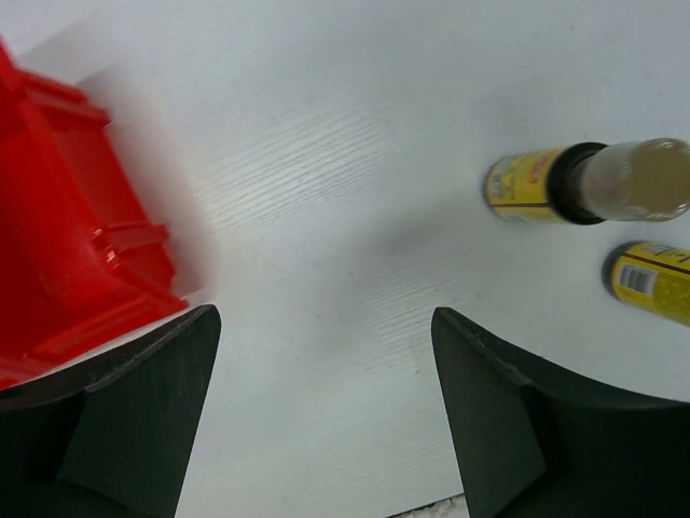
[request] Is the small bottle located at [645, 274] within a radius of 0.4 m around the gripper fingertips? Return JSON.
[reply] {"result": true}
